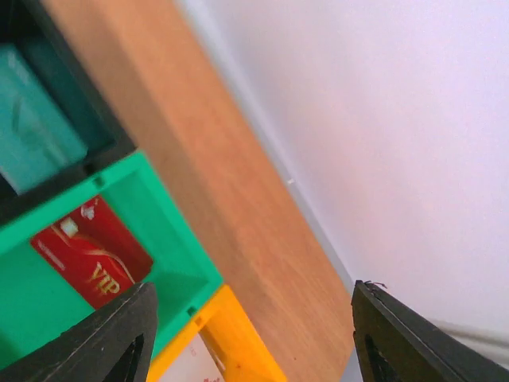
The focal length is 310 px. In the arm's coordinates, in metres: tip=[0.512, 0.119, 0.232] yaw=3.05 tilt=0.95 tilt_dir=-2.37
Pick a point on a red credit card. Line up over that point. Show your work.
Red credit card: pixel (89, 247)
Where the gripper would land: (79, 272)
Offset right in the picture ≈ 0.004 m
Offset up in the picture ≈ 0.019 m
Picture right, in the arm's axes = (cos(yaw), sin(yaw)) = (cos(3.05), sin(3.05)) = (-0.996, 0.091)
Picture up, in the arm's axes = (-sin(yaw), cos(yaw)) = (-0.091, -0.996)
Move = offset right × picture right + offset up × picture up = 0.004 × (-0.996, 0.091) + 0.019 × (-0.091, -0.996) = (-0.006, -0.019) m
New position = tip + move = (0.512, 0.119) + (-0.006, -0.019) = (0.506, 0.100) m
Length of the move = √((-0.006)² + (-0.019)²) = 0.01992 m
Lined up before moving (within 0.02 m)? 0.01992 < 0.02, so yes
